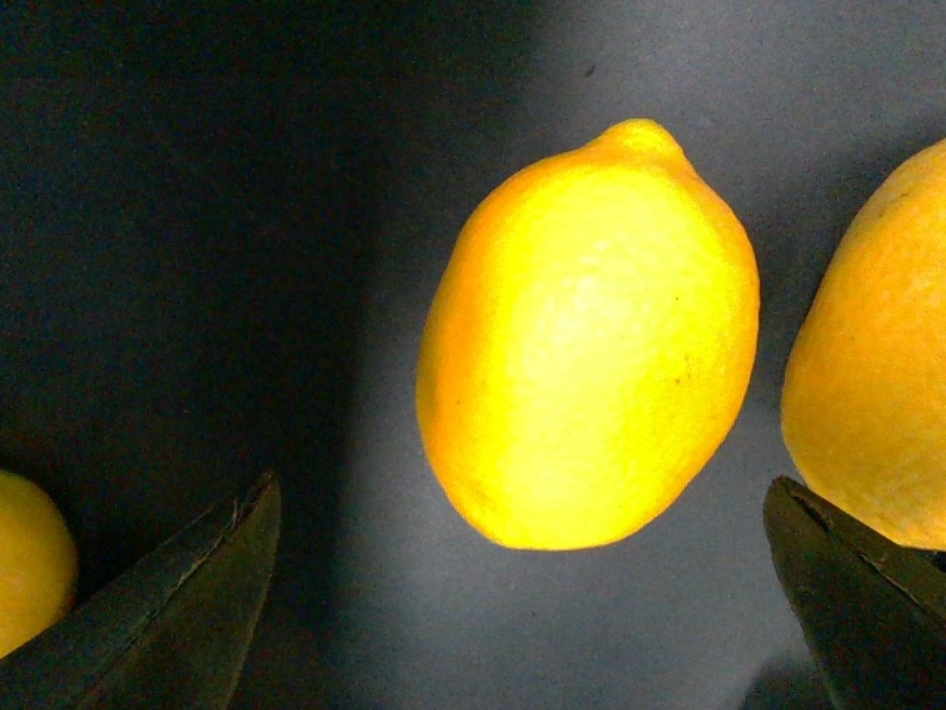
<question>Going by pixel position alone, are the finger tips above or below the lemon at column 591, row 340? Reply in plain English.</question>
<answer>In the image, the finger tips are below the lemon at column 591, row 340.</answer>
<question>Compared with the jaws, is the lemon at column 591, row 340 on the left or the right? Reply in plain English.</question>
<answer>In this image, the lemon at column 591, row 340 sits on the gripper's right.</answer>
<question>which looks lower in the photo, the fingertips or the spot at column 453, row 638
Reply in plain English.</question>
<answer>The spot at column 453, row 638 is lower in the photo.</answer>
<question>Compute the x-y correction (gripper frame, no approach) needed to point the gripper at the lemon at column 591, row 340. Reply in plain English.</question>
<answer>The sideways and vertical offset from the gripper's axis to the lemon at column 591, row 340 is 11 mm right and 26 mm up.</answer>
